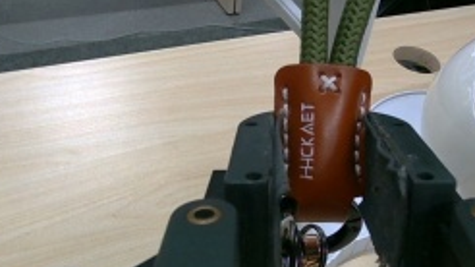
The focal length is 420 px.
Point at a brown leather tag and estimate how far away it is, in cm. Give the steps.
Location: (323, 138)
Opposite edges: (323, 64), (323, 219)
Apparent size = 219 - 64 = 155 px
Physical size ≈ 3.8 cm
Depth = focal length * physical size / apparent size = 420 * 3.8 / 155 = 10.3 cm
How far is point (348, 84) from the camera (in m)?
0.105
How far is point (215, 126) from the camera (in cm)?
31.7
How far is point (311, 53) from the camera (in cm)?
11.1
